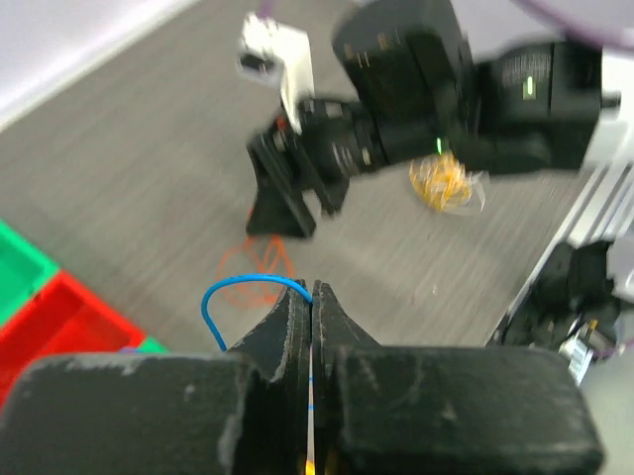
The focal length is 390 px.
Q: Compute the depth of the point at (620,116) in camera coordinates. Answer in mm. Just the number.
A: 211
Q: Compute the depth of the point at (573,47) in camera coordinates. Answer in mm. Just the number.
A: 232
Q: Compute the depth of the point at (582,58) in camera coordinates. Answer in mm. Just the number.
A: 227
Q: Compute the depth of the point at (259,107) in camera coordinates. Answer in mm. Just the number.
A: 602
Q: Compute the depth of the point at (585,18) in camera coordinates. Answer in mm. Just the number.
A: 552
